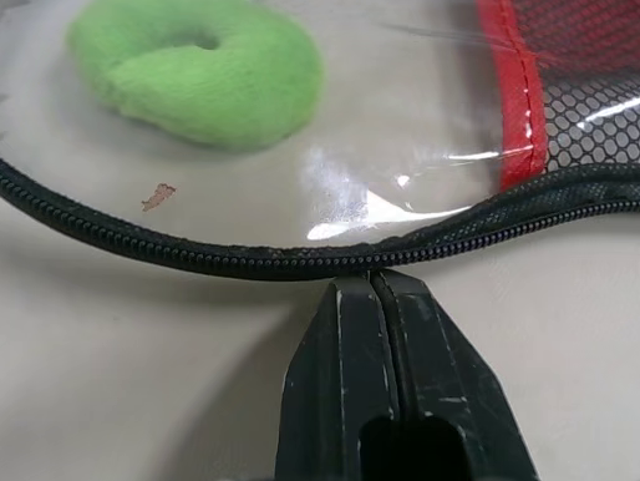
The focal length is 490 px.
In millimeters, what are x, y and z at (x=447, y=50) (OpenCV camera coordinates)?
(36, -54, 137)

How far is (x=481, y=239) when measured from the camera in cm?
10.0

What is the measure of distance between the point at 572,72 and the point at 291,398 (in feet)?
0.363

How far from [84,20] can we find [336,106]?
6.5cm

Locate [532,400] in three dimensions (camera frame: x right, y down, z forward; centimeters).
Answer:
(4.3, 3.2, 9.7)

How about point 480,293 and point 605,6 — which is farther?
point 605,6

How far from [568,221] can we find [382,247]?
0.149 ft

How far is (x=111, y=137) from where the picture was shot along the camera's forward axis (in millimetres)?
118

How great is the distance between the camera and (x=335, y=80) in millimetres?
131

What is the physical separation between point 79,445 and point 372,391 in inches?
2.38

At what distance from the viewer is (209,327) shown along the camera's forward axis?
9.9 cm

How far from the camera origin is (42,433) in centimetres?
9.0

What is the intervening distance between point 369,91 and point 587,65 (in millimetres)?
57

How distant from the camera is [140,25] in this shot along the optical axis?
12.1 centimetres

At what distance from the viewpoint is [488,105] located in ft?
0.415

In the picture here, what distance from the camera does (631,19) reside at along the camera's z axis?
135 millimetres

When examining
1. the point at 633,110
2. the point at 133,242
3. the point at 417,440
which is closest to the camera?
the point at 417,440

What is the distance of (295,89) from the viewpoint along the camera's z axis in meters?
0.123

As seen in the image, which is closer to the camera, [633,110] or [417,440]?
[417,440]

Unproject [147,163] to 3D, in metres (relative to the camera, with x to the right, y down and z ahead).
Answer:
(-0.040, -0.018, 0.114)

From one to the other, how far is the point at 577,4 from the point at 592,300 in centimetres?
8.9

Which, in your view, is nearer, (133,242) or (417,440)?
(417,440)

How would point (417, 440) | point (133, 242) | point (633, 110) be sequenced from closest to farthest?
point (417, 440) < point (133, 242) < point (633, 110)
